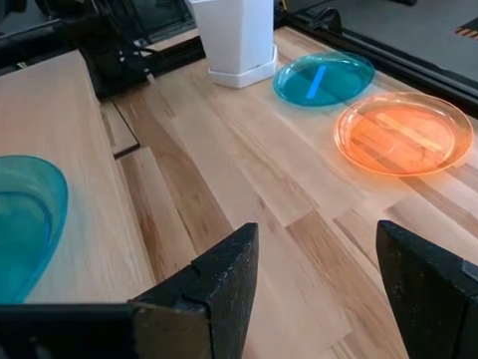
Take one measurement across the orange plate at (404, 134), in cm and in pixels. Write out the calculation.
Real size ~ 16.1 cm
Edge pixels: (335, 134), (472, 134)
Apparent size = 472 - 335 = 137 px
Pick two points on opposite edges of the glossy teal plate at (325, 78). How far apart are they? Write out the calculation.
Real size ~ 15.8 cm
Edge pixels: (273, 85), (374, 73)
Apparent size = sqrt((374 - 273)**2 + (85 - 73)**2) = 102 px
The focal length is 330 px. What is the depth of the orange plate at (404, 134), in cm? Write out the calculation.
Distance from the camera = focal length * real size / apparent size = 330 * 16.1 / 137 = 38.8 cm
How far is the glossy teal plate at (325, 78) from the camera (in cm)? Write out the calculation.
Distance from the camera = focal length * real size / apparent size = 330 * 15.8 / 102 = 51.1 cm
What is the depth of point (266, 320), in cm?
26.6
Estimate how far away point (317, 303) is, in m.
0.270
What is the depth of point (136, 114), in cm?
54.6
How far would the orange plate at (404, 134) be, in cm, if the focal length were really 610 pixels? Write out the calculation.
Distance from the camera = focal length * real size / apparent size = 610 * 16.1 / 137 = 71.7 cm
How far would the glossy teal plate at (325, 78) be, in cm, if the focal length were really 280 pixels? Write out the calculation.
Distance from the camera = focal length * real size / apparent size = 280 * 15.8 / 102 = 43.4 cm
